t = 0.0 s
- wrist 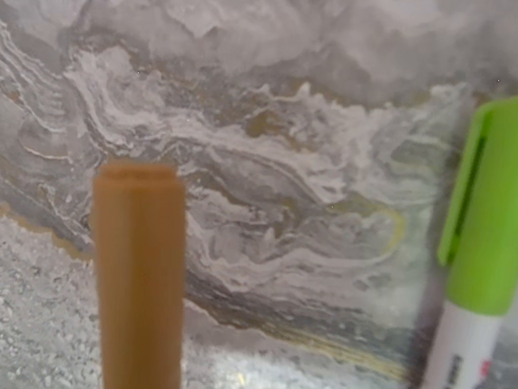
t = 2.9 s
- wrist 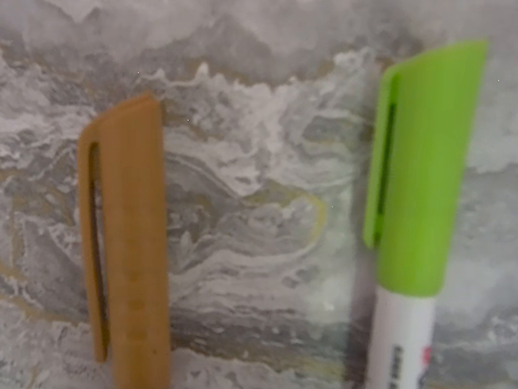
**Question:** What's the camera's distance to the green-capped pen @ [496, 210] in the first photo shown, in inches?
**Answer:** roughly 3.8in

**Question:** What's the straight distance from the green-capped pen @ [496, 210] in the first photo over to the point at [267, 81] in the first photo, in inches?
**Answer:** roughly 2.0in

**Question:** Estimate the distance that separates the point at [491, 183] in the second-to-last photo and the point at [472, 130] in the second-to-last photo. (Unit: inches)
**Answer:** roughly 0.4in

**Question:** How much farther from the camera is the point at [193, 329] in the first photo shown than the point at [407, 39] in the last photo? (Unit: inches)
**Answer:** 0.9in

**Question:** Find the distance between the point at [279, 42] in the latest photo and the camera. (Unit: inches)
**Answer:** roughly 3.4in

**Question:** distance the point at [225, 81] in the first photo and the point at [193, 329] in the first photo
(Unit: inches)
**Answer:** roughly 2.5in

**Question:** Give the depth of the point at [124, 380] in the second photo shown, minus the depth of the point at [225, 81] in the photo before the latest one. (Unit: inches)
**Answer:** -0.8in

